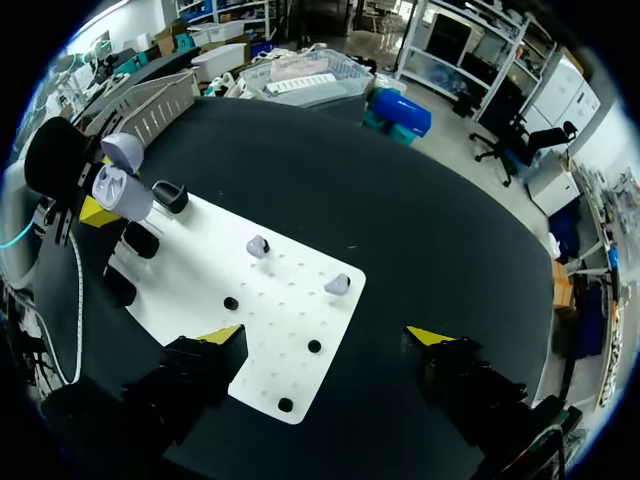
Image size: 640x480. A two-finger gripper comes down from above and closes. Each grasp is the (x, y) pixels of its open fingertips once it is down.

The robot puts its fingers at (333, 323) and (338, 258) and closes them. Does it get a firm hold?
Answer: Yes

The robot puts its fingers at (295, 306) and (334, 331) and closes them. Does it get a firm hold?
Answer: No

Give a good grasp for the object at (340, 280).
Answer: [[315, 278], [352, 302]]

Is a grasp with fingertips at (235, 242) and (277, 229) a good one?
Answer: No

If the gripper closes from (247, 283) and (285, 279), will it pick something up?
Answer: No

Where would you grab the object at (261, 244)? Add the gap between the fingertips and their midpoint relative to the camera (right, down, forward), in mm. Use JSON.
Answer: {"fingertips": [[241, 259], [279, 253]], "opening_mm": 36, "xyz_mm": [-57, 5, 183]}

